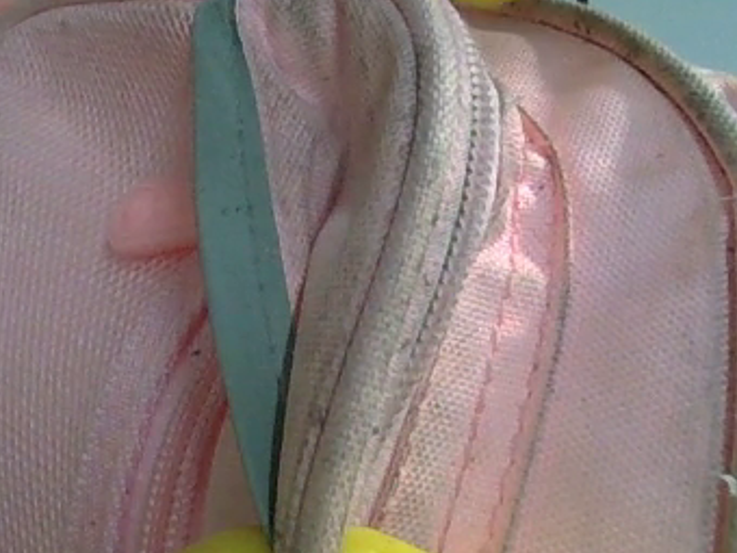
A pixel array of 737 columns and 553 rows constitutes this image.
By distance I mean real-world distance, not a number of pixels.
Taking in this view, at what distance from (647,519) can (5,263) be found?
118 millimetres

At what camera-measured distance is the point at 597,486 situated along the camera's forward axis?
105 mm

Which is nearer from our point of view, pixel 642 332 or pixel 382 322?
pixel 382 322

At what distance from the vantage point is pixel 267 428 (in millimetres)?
93

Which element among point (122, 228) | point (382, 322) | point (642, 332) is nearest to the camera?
point (382, 322)

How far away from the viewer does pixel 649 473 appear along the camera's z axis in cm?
10.4

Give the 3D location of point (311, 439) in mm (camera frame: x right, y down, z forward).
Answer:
(-6, 16, 86)

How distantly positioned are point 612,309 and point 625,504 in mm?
26

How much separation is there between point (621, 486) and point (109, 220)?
3.73 inches

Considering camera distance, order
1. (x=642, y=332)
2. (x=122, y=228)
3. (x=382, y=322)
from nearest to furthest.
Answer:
(x=382, y=322) < (x=642, y=332) < (x=122, y=228)

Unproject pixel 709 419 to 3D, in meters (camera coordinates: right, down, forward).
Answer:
(0.040, 0.017, 0.106)

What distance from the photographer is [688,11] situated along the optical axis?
29.5cm

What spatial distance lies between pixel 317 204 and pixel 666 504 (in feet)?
0.18

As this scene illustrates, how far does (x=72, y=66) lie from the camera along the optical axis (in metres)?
0.17

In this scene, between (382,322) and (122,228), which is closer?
(382,322)

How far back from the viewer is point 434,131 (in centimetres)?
9.5

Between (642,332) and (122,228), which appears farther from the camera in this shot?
(122,228)

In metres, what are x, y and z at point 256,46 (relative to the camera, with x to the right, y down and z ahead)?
(-0.016, -0.033, 0.122)

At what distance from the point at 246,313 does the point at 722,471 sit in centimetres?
5.8

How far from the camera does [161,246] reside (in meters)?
0.14

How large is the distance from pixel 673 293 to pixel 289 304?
0.167ft

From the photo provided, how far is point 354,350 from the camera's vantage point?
0.09m

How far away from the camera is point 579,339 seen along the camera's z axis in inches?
4.52
